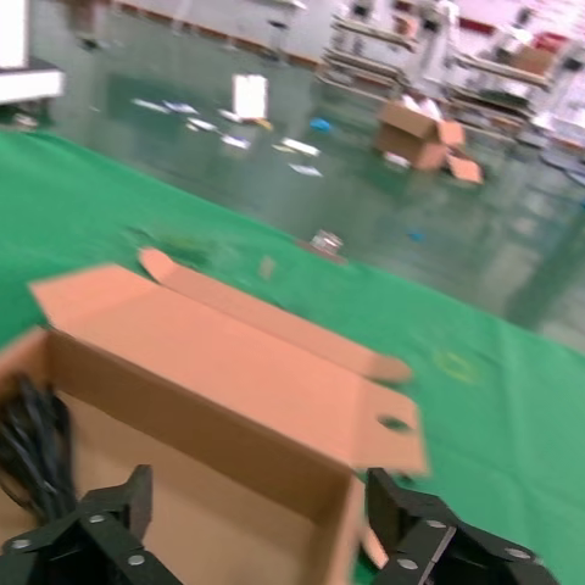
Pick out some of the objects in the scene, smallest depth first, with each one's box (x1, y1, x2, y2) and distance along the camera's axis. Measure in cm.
open cardboard box: [374, 101, 464, 171], 371.0 cm
blue plastic scrap: [310, 117, 333, 132], 443.9 cm

